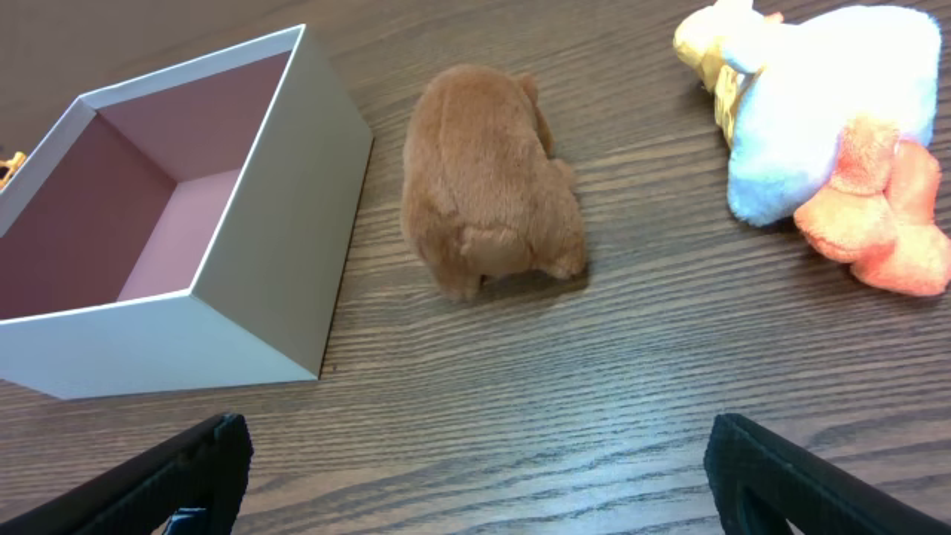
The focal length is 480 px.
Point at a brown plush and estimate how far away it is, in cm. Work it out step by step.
Position in the image: (488, 187)
Opposite edges: (459, 66), (503, 275)
Span in pixels = √((503 − 459)² + (275 − 66)²) = 214 px
True span ≈ 9.9 cm
Depth = focal length × true span ÷ span in pixels = 480 × 9.9 ÷ 214 = 22.2 cm
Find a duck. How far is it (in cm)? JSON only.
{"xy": [825, 127], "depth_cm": 18.1}
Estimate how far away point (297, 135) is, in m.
0.261
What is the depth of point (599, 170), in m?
0.278
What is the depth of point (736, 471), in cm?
8.3
